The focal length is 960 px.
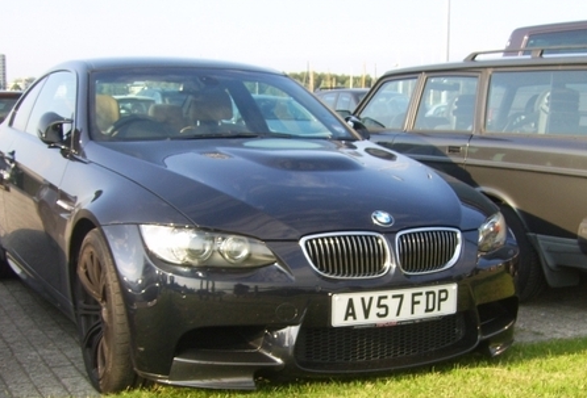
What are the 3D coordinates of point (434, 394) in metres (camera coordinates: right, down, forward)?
(0.59, 0.81, 3.93)

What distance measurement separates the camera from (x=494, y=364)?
4541 mm

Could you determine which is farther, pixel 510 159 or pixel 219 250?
pixel 510 159

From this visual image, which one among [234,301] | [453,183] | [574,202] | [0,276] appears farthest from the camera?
[0,276]

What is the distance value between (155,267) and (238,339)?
0.47 metres

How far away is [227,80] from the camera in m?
5.67

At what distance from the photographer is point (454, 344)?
433 cm

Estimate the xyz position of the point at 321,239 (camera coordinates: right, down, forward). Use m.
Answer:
(0.12, 0.17, 4.04)

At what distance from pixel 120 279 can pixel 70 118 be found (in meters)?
1.66

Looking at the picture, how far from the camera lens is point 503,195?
647 cm

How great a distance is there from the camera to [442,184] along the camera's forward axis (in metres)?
4.84

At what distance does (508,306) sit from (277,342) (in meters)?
1.33

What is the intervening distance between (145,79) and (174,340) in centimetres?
206

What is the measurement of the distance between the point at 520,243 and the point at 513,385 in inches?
92.9

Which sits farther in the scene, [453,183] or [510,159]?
[510,159]

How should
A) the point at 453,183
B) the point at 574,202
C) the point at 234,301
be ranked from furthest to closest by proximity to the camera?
1. the point at 574,202
2. the point at 453,183
3. the point at 234,301

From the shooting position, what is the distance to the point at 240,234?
397 cm

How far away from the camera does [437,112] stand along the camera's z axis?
7530 millimetres

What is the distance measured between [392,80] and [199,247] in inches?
185

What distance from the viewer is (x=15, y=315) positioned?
6.03 meters

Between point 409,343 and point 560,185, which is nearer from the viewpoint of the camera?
point 409,343

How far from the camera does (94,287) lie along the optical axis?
14.2ft

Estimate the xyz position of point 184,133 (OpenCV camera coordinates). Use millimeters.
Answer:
(-585, -355, 5181)
